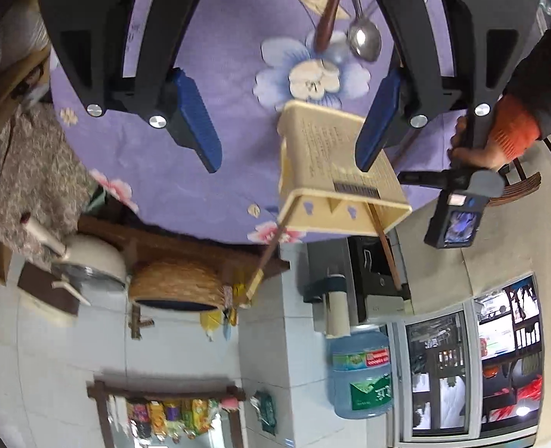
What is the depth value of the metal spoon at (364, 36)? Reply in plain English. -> 18.7 centimetres from the camera.
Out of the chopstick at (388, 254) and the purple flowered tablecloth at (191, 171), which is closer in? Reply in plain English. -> the chopstick
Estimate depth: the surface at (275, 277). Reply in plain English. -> Depth: 102.6 centimetres.
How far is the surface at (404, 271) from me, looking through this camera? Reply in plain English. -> 102.0 centimetres.
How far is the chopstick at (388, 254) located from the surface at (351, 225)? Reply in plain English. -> 6.1 centimetres or so.
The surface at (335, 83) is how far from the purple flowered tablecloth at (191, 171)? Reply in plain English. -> Roughly 27.3 centimetres.
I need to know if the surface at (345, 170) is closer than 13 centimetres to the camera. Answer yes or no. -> no
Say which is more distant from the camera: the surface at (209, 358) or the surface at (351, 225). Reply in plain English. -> The surface at (209, 358) is farther.
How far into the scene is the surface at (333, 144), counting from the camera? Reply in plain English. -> Estimated at 25.5 centimetres.
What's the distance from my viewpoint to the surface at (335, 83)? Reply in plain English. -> Maybe 25.8 centimetres.
